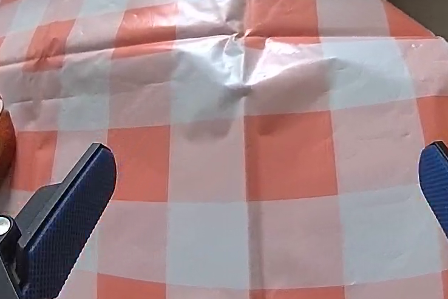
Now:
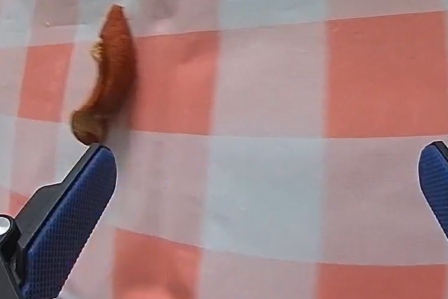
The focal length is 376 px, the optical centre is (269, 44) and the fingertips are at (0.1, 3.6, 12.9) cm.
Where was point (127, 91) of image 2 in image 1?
[10, 164]
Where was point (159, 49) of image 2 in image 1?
[28, 139]
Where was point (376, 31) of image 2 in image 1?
[132, 137]
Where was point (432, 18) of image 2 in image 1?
[163, 129]
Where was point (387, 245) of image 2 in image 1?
[131, 267]
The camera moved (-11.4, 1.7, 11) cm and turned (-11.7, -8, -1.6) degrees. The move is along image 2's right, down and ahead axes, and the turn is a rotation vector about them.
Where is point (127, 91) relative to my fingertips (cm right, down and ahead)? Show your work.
Match in image 1: (10, 164)
Lens distortion: too large to triangulate
Depth ≈ 20.2 cm
Right of the camera ≈ -8.1 cm
Down from the camera ≈ 2.7 cm
Offset = (right, down, depth) - fingertips = (-8.1, 2.7, 20.2) - (0.1, 3.6, 12.9) = (-8.2, -0.9, 7.3) cm
Between the fingers? no
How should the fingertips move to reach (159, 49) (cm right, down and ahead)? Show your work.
Match in image 1: (28, 139)
Lens distortion: too large to triangulate
Depth ≈ 20.6 cm
Right of the camera ≈ -6.2 cm
Down from the camera ≈ 0.3 cm
Offset = (right, down, depth) - fingertips = (-6.2, 0.3, 20.6) - (0.1, 3.6, 12.9) = (-6.3, -3.3, 7.7) cm
Between the fingers? no
